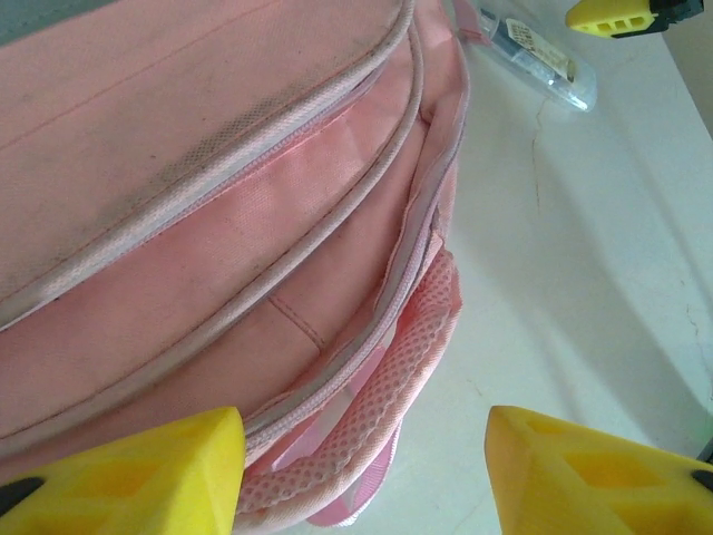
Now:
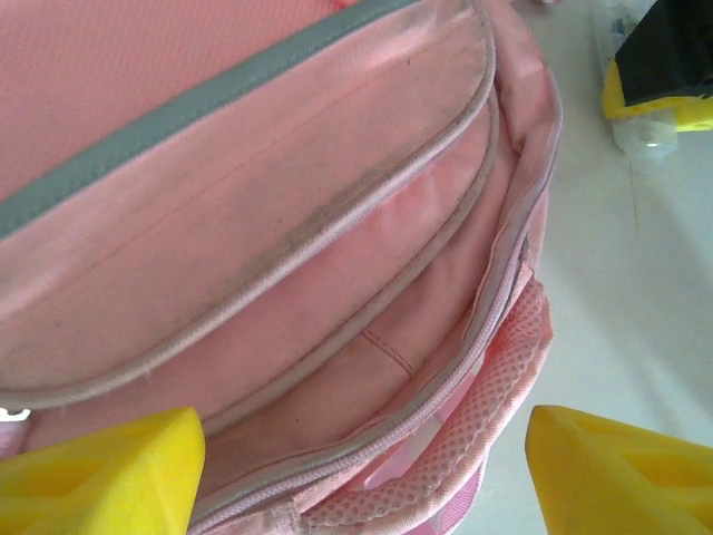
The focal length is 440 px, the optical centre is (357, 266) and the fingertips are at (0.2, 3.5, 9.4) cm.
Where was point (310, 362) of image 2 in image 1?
[205, 333]
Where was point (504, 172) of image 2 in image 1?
[416, 138]
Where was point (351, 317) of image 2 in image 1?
[253, 280]
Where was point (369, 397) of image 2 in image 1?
[276, 372]
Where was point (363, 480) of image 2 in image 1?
[271, 463]
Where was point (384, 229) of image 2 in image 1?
[292, 180]
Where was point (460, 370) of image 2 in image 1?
[371, 340]
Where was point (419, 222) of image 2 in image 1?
[332, 174]
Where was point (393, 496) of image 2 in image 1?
[301, 476]
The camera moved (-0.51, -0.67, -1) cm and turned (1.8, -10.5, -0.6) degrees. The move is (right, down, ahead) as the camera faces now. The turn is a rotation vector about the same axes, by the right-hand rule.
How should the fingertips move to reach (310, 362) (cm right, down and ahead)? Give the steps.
Match in image 1: (205, 333)
Lens distortion: small
Without the rotation = (205, 333) rotated by (-1.8, 10.5, 0.6) degrees = (290, 343)
Parallax in x = 290 - 310 = -20 px
Pixels from centre = 290 - 357 = -67 px
Depth = (focal length * move right - pixels from centre * move ahead) / parallax = (440 * (-0.51) - (-67) * (-1)) / (-20) = (-224.4 - 67) / (-20) = -291.4 / (-20) = 14.6 cm
Right of the camera = (x - centre x) * depth / focal length = (310 - 357) * 14.6 / 440 = -1.6 cm
Down from the camera = (y - centre y) * depth / focal length = (362 - 266) * 14.6 / 440 = 3.2 cm
Offset = (right, down, depth) - fingertips = (-1.6, 3.2, 14.6) - (0.2, 3.5, 9.4) = (-1.8, -0.3, 5.2) cm
Between the fingers? no
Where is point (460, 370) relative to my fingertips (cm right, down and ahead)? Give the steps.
Match in image 1: (371, 340)
Lens distortion: small, but there's too little parallax to triangulate reliably
Depth ~ 15.4 cm
Right of the camera = (x - centre x) * depth / focal length = (460 - 357) * 15.4 / 440 = 3.6 cm
Down from the camera = (y - centre y) * depth / focal length = (370 - 266) * 15.4 / 440 = 3.6 cm
Offset = (right, down, depth) - fingertips = (3.6, 3.6, 15.4) - (0.2, 3.5, 9.4) = (3.4, 0.1, 6.0) cm
Between the fingers? no
